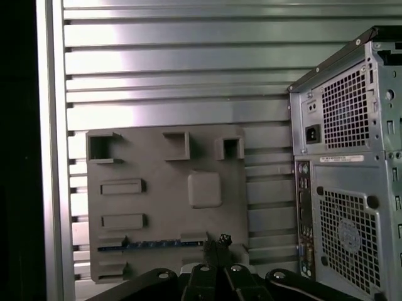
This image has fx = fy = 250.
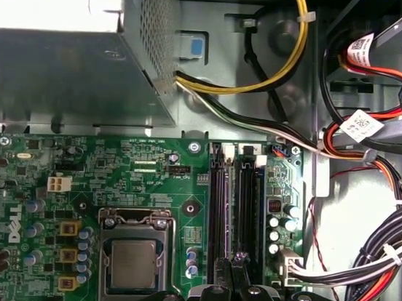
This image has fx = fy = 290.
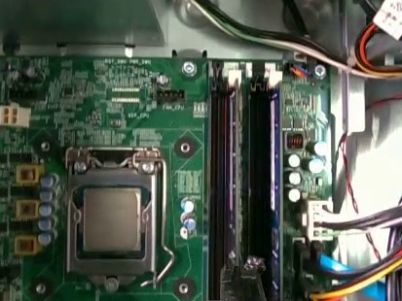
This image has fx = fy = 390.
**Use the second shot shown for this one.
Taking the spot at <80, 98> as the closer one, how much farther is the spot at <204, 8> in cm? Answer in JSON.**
{"result_cm": 9.4}

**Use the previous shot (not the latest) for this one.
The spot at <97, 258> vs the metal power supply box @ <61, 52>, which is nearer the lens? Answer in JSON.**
{"result": "metal power supply box @ <61, 52>"}

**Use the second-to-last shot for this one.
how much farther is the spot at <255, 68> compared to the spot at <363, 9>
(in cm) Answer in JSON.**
{"result_cm": 5.5}

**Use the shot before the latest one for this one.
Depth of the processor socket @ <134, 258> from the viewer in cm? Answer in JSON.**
{"result_cm": 19.6}

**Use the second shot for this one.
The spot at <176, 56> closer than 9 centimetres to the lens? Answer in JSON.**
{"result": false}

